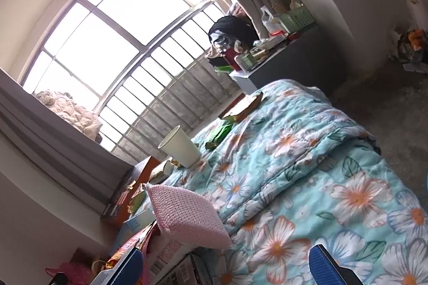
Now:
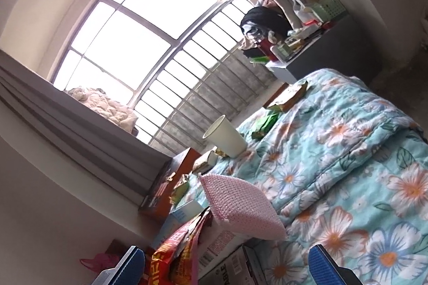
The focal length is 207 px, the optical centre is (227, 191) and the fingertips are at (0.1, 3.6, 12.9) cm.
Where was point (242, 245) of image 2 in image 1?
[189, 253]
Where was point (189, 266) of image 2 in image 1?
[141, 274]
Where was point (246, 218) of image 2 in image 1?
[187, 227]
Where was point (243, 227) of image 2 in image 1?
[185, 236]
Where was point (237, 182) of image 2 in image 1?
[183, 193]
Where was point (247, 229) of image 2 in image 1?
[191, 239]
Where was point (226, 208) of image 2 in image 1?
[168, 218]
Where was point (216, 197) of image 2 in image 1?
[160, 208]
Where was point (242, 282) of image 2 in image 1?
out of view
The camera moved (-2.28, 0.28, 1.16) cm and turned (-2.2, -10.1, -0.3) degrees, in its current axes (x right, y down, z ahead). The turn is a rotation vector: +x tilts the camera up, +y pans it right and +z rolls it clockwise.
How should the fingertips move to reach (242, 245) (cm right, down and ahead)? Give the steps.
In image 1: (189, 253)
Lens distortion: too large to triangulate
Estimated depth ~ 26.7 cm
Right of the camera = (x - centre x) * depth / focal length = (242 - 227) * 26.7 / 207 = 1.9 cm
Down from the camera = (y - centre y) * depth / focal length = (245 - 191) * 26.7 / 207 = 7.0 cm
From the fingertips = (right, down, depth) - fingertips = (1.9, 7.0, 26.7) - (0.1, 3.6, 12.9) = (1.8, 3.4, 13.8) cm
Between the fingers? no
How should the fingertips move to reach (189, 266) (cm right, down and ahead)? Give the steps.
In image 1: (141, 274)
Lens distortion: too large to triangulate
Estimated depth ~ 24.3 cm
Right of the camera ~ -4.8 cm
Down from the camera ~ 9.3 cm
From the fingertips = (right, down, depth) - fingertips = (-4.8, 9.3, 24.3) - (0.1, 3.6, 12.9) = (-4.9, 5.7, 11.4) cm
Between the fingers? no
